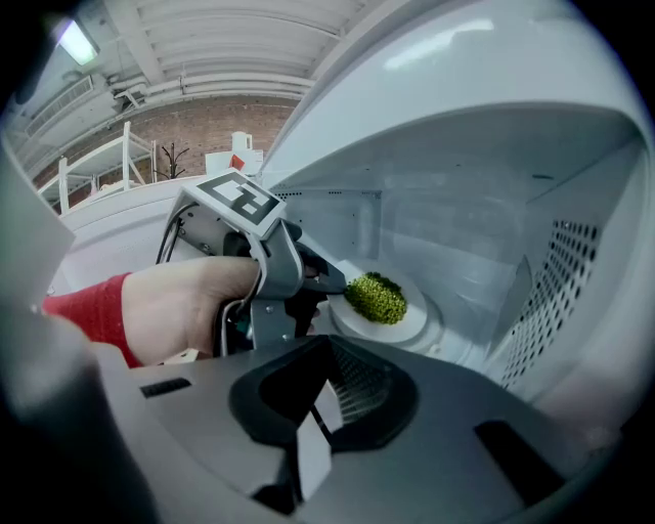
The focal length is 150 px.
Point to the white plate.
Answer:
(407, 326)

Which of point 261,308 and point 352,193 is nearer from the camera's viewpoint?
point 261,308

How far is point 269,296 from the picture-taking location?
99mm

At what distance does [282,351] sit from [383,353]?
0.057 metres

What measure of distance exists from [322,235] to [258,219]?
8.04 inches

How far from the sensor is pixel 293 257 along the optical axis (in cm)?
11.1

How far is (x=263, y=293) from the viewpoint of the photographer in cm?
9.5

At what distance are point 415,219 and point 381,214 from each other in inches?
3.16

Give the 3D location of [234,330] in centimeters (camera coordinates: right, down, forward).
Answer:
(-6.3, 4.9, 9.3)

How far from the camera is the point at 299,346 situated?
85 mm

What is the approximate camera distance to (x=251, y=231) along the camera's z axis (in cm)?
9.3

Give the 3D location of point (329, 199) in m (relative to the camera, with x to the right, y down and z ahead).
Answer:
(0.007, -0.112, 0.275)

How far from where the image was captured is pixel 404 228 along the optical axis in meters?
0.316

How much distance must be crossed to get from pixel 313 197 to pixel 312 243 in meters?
0.086

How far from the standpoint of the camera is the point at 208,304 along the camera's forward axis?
0.088 meters

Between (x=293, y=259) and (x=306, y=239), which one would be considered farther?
(x=306, y=239)

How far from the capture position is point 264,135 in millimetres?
1523

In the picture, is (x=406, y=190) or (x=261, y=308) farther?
(x=406, y=190)
